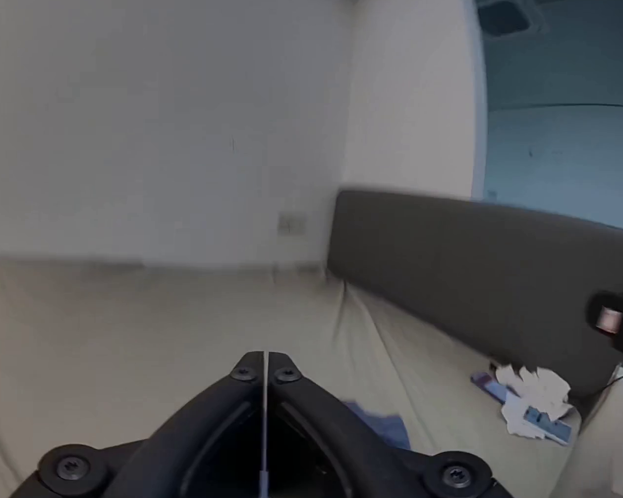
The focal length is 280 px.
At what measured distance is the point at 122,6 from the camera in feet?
2.549

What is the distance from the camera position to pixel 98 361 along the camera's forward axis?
477 mm

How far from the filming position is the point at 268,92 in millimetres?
1312

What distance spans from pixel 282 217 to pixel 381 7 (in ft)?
4.550

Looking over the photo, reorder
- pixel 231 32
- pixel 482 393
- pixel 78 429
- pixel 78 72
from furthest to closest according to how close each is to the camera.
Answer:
pixel 231 32
pixel 78 72
pixel 482 393
pixel 78 429

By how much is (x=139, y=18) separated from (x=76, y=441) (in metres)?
1.612

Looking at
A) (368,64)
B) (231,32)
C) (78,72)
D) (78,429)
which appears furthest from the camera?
(368,64)

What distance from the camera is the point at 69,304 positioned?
2.089 ft

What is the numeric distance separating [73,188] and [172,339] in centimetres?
88.9

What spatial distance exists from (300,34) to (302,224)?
1.147 meters

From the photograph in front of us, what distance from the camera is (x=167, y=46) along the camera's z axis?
97.5cm

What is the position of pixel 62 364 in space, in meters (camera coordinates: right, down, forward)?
(-0.532, 0.272, 0.414)

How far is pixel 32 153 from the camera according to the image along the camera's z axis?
75.4 centimetres

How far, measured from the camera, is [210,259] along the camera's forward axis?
1365 mm

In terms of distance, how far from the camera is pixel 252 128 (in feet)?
4.319

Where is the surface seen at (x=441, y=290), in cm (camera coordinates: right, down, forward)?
(48.0, 15.7, 96.5)

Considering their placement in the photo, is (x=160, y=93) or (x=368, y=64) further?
(x=368, y=64)

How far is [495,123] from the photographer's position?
2.892 meters

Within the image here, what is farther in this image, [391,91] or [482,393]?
[391,91]

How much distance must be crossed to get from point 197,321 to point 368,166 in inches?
43.05

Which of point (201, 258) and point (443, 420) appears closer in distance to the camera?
point (443, 420)

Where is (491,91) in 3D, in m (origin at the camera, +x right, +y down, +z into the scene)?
(2.458, -1.977, 2.836)

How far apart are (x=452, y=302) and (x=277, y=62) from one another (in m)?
1.426
